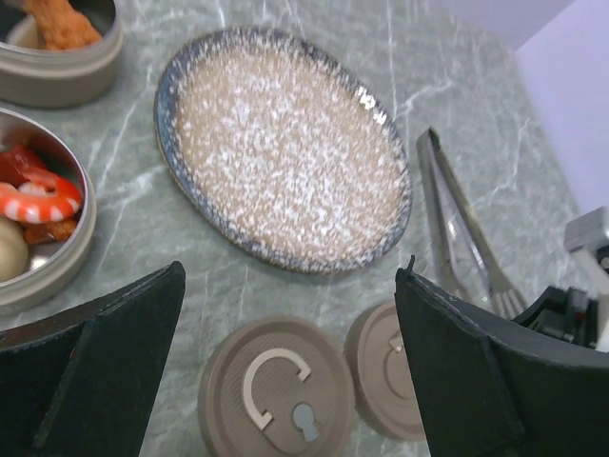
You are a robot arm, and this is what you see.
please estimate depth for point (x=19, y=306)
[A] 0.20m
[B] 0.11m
[A]
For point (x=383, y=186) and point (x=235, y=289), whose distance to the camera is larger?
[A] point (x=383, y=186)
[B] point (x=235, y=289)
[A]
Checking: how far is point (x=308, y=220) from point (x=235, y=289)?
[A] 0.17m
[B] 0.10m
[B]
